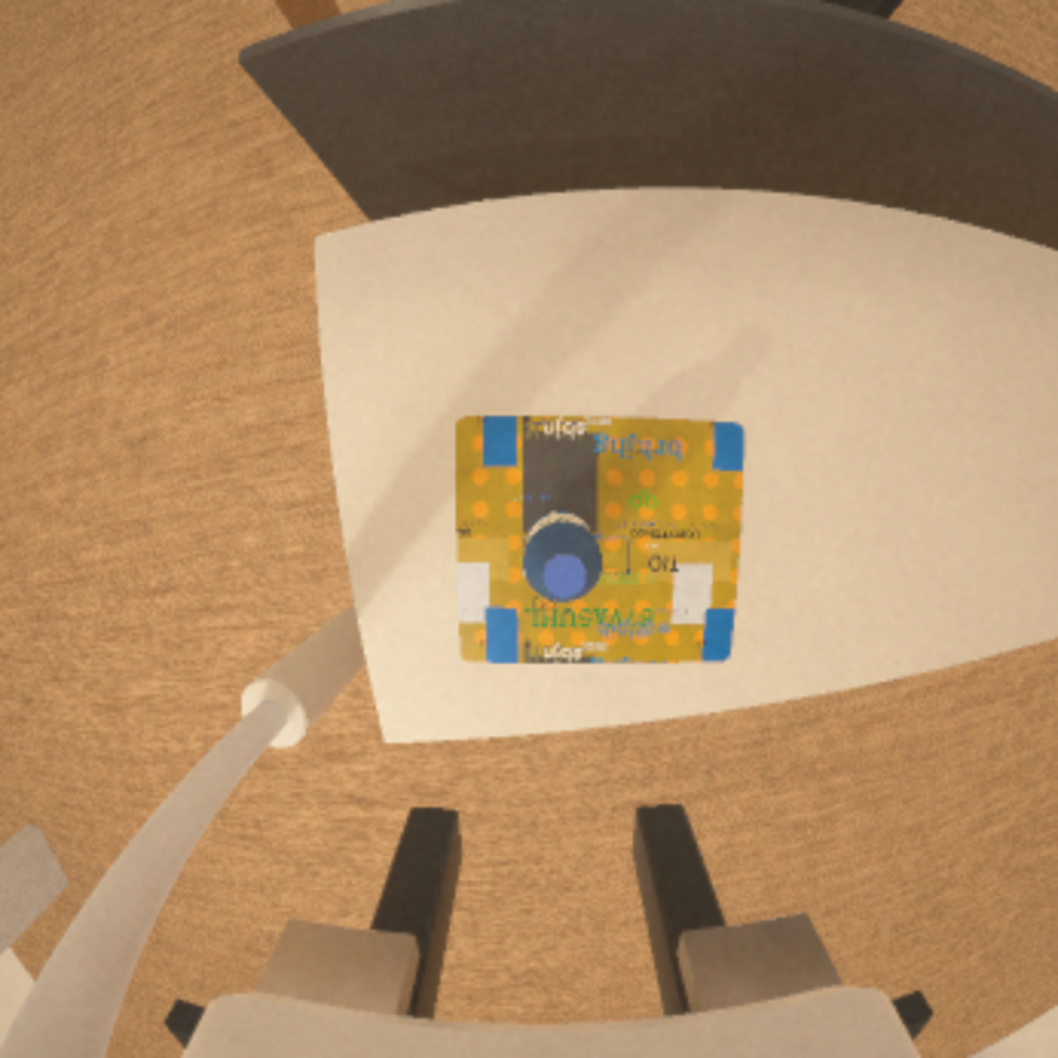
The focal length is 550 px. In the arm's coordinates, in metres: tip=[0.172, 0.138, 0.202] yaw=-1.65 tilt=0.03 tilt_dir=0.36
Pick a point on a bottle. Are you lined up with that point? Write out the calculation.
Bottle: pixel (561, 567)
Where the gripper would land: (548, 574)
Error right in the picture ≈ 0.009 m
Error up in the picture ≈ 0.006 m
Picture right, in the arm's axes = (cos(yaw), sin(yaw)) = (cos(-1.65), sin(-1.65)) = (-0.079, -0.997)
Picture up, in the arm's axes = (-sin(yaw), cos(yaw)) = (0.997, -0.079)
Move = error right × picture right + error up × picture up = 0.009 × (-0.079, -0.997) + 0.006 × (0.997, -0.079) = (0.005, -0.009) m
Target = tip + move = (0.172, 0.138) + (0.005, -0.009) = (0.177, 0.129) m
Distance to move = √(0.005² + (-0.009)²) = 0.010 m
Lined up (within 0.02 m)? 0.010 < 0.02, so yes
